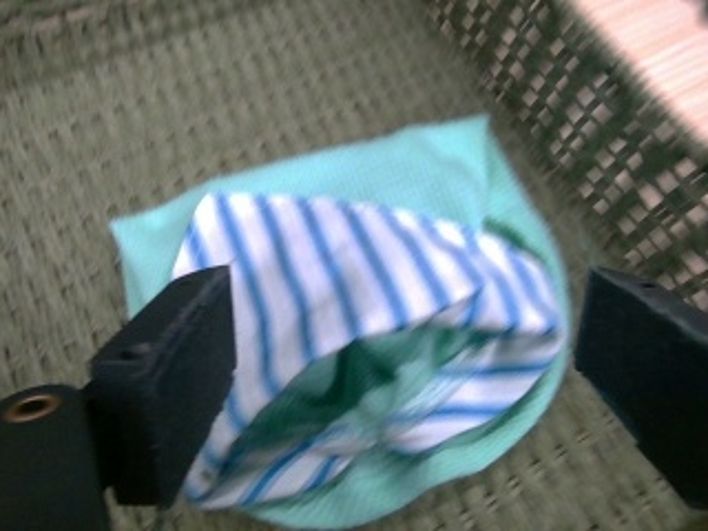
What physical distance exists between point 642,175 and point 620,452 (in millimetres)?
104

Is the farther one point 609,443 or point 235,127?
point 235,127

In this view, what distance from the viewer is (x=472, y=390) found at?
0.521 feet

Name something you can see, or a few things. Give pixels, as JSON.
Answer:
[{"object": "cloth", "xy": [361, 308]}]

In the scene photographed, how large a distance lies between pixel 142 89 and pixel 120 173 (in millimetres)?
48

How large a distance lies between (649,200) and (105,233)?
221 millimetres

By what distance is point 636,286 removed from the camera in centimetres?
8.2

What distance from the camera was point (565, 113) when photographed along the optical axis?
0.194m

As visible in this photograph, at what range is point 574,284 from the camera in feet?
0.663

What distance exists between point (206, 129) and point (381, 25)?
0.108 meters

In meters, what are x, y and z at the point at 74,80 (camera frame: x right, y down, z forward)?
(-0.139, -0.092, 0.240)

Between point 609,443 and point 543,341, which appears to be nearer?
point 543,341

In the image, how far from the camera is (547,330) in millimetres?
152

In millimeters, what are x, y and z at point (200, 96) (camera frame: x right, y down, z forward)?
(-75, -83, 237)

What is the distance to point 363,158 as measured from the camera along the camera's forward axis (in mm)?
211

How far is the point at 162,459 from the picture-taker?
0.223 ft

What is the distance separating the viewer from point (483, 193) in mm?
206

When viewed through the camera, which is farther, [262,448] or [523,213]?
[523,213]
